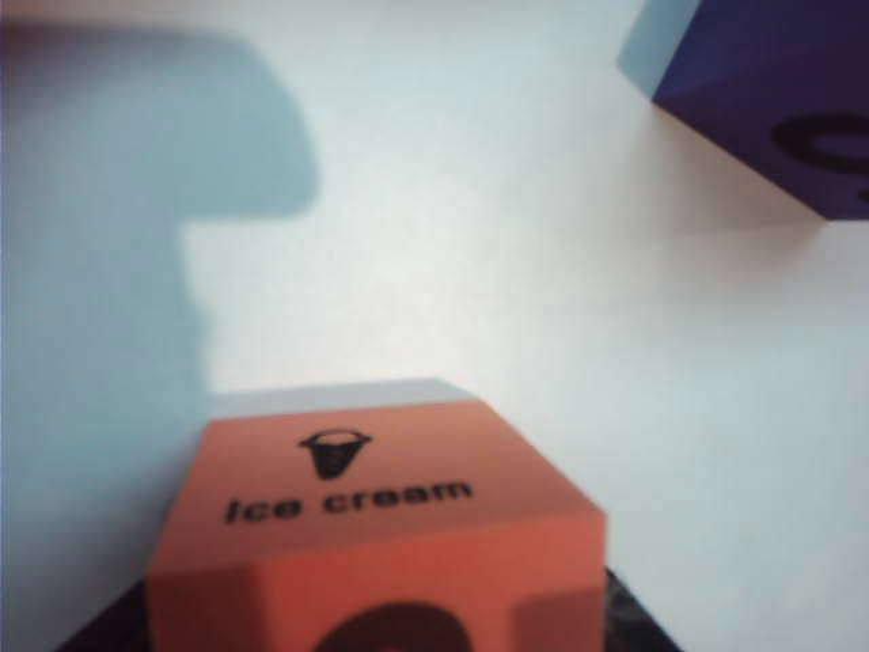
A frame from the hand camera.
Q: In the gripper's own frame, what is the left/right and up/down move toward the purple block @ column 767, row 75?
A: 56 mm right and 67 mm up
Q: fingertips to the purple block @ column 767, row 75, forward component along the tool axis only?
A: about 34 mm
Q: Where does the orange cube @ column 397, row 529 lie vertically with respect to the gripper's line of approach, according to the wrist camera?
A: 28 mm up
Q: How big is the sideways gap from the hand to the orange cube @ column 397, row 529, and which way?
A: 4 mm right
